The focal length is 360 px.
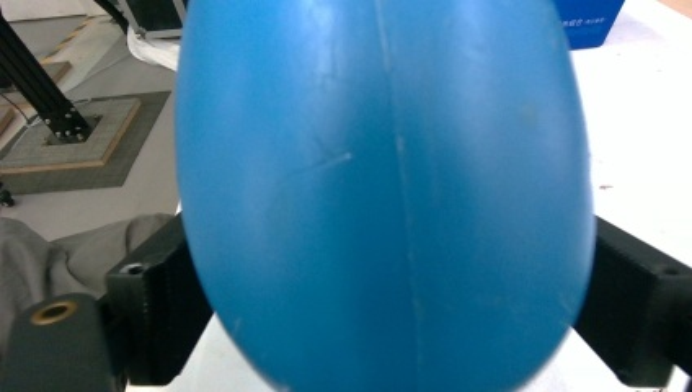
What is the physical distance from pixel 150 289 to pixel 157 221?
334 millimetres

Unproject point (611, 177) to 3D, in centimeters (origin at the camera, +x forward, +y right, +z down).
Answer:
(23.4, 17.7, -1.2)

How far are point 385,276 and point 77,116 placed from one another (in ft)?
5.586

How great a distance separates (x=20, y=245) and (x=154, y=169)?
1015 millimetres

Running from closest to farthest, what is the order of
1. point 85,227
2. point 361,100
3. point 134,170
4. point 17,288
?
point 361,100 → point 17,288 → point 85,227 → point 134,170

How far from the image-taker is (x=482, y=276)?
4.3 centimetres

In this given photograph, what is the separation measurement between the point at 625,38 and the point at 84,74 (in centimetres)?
213.3

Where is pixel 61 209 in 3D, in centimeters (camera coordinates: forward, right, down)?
(115.4, -93.3, 4.7)

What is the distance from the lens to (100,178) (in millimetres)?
1235

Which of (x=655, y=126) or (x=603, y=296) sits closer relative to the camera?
(x=603, y=296)

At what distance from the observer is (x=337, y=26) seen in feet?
0.122

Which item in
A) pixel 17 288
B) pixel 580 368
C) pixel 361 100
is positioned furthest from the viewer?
pixel 17 288

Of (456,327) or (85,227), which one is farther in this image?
(85,227)

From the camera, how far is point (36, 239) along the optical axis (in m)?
0.341

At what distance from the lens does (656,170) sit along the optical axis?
236 mm

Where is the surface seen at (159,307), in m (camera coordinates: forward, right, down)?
(0.064, -0.034, 0.020)

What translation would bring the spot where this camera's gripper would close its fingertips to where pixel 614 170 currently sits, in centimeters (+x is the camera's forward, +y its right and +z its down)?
(12.6, 17.3, -2.3)

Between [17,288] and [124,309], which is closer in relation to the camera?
[124,309]

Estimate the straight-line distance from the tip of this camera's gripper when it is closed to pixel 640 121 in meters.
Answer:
0.276

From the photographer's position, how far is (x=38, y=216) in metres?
1.145

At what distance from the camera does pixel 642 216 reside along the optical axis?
21.3cm

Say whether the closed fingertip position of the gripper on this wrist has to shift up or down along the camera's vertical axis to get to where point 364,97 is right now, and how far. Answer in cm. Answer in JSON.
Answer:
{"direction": "up", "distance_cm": 1.7}

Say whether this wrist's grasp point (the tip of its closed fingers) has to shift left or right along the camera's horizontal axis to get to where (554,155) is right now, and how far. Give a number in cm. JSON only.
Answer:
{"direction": "right", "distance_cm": 1.6}

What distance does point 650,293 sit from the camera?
0.059 metres

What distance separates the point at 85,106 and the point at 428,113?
1.884 m

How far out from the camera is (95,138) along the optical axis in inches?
53.24

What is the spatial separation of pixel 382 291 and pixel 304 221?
1.2 cm
